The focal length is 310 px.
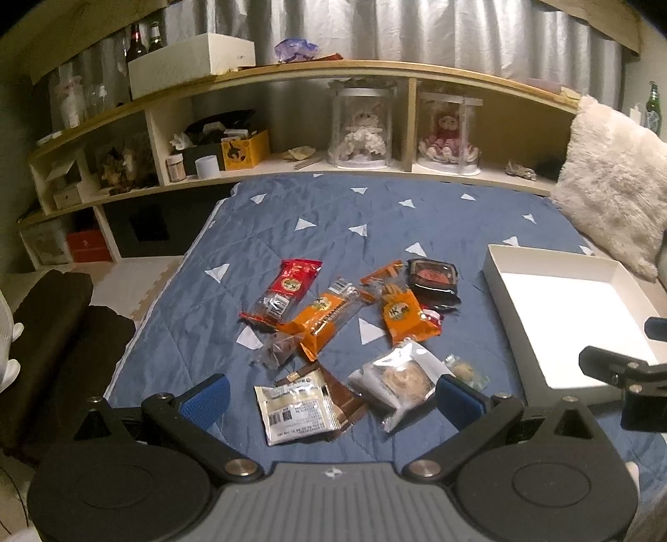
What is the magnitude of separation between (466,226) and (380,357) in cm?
38.1

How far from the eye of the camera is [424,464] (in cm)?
6.1

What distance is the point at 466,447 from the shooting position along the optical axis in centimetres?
6.7

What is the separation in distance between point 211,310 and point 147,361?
0.110 m

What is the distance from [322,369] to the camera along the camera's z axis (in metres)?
0.338

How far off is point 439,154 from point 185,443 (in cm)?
85.1

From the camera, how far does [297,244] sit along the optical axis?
50.4cm

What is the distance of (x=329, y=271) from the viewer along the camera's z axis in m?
0.463

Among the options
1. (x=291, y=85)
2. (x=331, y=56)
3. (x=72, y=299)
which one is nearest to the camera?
(x=72, y=299)

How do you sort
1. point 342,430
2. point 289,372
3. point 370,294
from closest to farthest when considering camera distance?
point 342,430, point 289,372, point 370,294

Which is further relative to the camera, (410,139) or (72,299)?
(410,139)

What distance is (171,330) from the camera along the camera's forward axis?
36.2 cm

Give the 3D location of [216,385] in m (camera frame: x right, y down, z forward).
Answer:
(-0.049, 0.034, 0.122)

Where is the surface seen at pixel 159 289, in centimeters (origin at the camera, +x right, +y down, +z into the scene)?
(-52.8, -4.6, 84.5)

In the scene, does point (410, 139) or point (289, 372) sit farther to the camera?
point (410, 139)

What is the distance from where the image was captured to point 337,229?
21.18 inches

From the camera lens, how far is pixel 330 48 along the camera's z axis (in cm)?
74.8

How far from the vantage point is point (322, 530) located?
1.70 inches

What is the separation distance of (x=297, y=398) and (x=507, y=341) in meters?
0.281

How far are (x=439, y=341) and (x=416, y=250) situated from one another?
0.626 ft

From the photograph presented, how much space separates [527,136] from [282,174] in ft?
2.742

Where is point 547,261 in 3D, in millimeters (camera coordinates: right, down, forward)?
(374, -75, 443)
